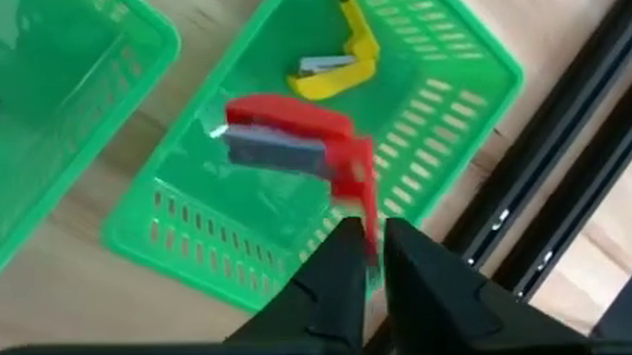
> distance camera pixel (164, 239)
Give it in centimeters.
19.8 centimetres.
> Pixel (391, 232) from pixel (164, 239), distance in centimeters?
12.8 centimetres.
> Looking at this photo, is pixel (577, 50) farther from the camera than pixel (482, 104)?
Yes.
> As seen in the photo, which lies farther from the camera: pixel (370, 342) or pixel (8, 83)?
Pixel (370, 342).
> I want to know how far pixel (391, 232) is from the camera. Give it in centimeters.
9.5 centimetres.
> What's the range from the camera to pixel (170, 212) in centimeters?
21.8 centimetres.
